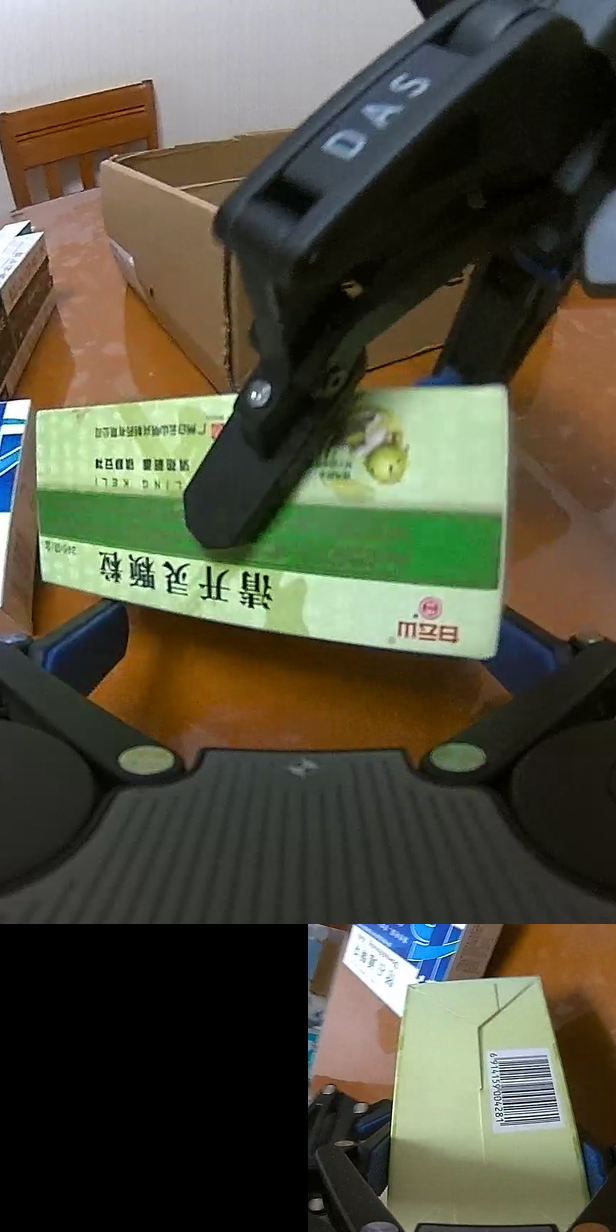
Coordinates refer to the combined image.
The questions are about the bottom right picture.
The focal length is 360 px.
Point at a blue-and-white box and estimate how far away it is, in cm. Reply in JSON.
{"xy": [422, 936], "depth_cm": 23.3}
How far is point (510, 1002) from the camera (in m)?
0.148
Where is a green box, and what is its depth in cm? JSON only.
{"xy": [484, 1099], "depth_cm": 12.7}
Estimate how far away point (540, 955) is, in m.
0.226
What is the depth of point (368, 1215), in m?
0.062
